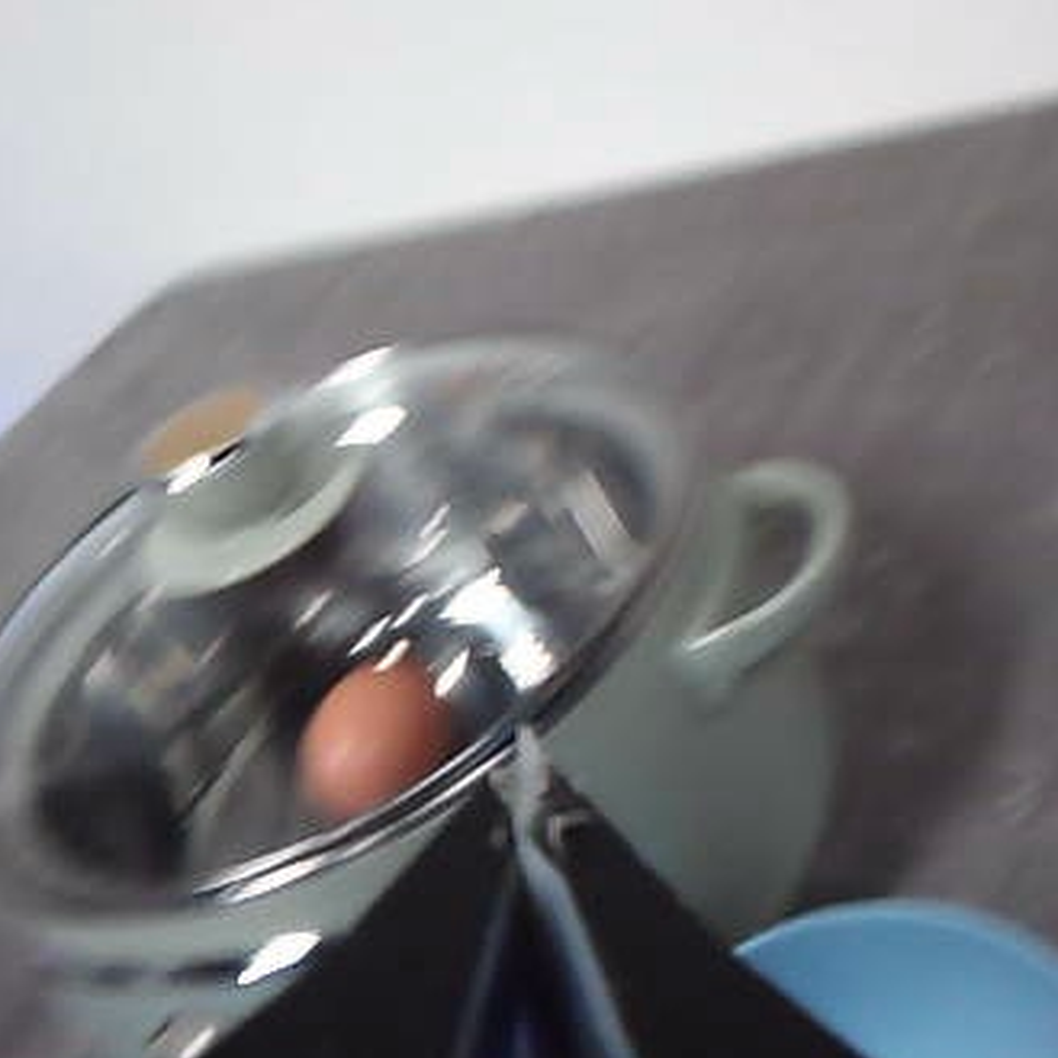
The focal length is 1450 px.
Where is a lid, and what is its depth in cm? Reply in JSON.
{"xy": [313, 612], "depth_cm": 51.3}
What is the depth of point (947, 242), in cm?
69.1
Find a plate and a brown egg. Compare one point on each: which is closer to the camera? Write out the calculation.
Plate: at (947, 998), depth ≈ 34.4 cm
Brown egg: at (377, 741), depth ≈ 44.0 cm
Comparison: 34.4 < 44.0
Closer: plate
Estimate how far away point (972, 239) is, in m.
0.683
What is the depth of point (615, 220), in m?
0.879
